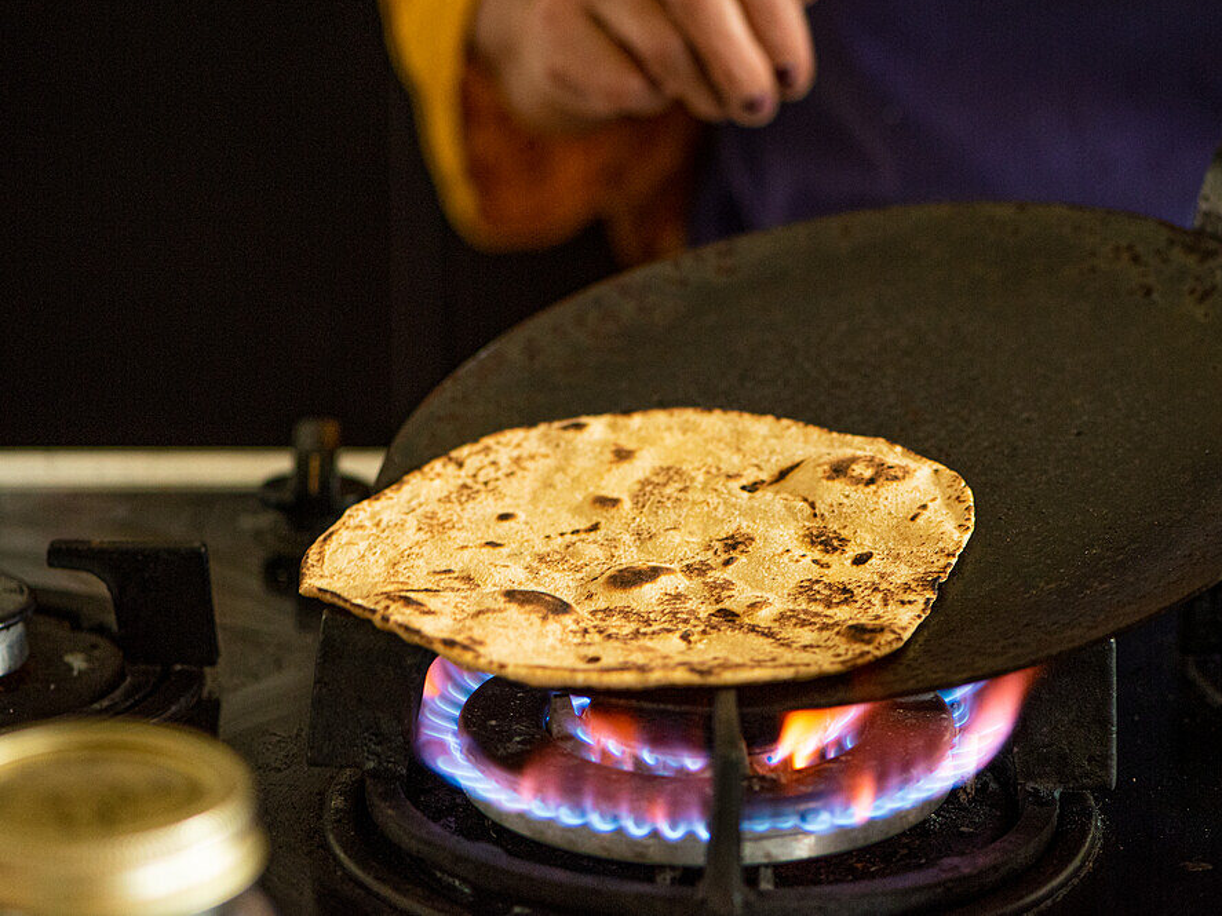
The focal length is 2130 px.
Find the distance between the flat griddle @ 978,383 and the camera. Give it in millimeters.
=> 700
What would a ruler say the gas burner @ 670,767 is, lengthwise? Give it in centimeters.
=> 15.0
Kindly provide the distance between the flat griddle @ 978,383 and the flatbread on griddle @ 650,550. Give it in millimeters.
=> 133
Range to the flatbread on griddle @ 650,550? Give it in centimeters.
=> 63.4
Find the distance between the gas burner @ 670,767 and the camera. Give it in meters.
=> 0.569
